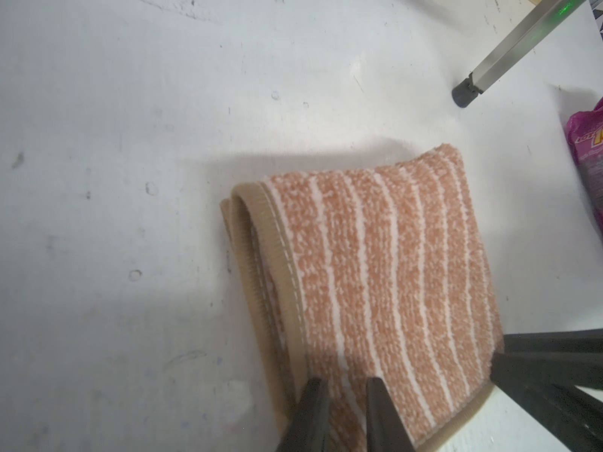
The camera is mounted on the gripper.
Please report the distance between the lens and point (481,413). [meters] 0.131 m.
How much farther than point (149,22) is point (525,216) from the camera in meters? 0.077 m.
I need to know: is point (21,413) over 0.2 m from the camera? (Y/N) N.
Report the depth value at point (394,199). [meters] 0.096 m.
